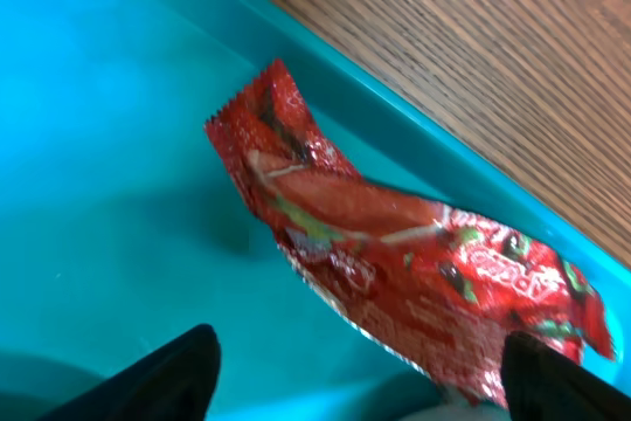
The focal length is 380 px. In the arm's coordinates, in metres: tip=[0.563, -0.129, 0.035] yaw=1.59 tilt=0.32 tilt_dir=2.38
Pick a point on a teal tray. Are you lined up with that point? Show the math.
Teal tray: pixel (133, 255)
Going straight down, the gripper lands at: (354, 335)
Gap right in the picture ~ -0.062 m
Gap up in the picture ~ 0.014 m
Picture right, in the arm's axes = (cos(yaw), sin(yaw)) = (cos(1.59), sin(1.59)) = (-0.019, 1.000)
Picture up, in the arm's axes = (-sin(yaw), cos(yaw)) = (-1.000, -0.019)
Move = gap right * picture right + gap up * picture up = -0.062 * (-0.019, 1.000) + 0.014 * (-1.000, -0.019) = (-0.013, -0.062) m
Target = tip + move = (0.563, -0.129) + (-0.013, -0.062) = (0.550, -0.191) m
Length of the move = sqrt((-0.013)**2 + (-0.062)**2) = 0.063 m
Lined up (within 0.02 m)? 0.063 >= 0.02, so no
